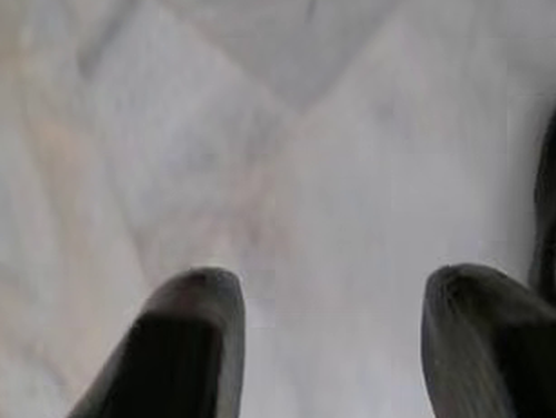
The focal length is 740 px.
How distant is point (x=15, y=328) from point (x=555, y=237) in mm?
501 millimetres
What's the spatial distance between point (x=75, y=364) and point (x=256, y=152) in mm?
270 millimetres
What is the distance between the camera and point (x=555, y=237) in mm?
565 millimetres
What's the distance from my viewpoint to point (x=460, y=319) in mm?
83 millimetres
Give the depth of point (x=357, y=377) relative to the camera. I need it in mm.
634 millimetres
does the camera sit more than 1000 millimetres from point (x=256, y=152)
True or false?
False
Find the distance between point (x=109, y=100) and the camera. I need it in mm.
667 millimetres
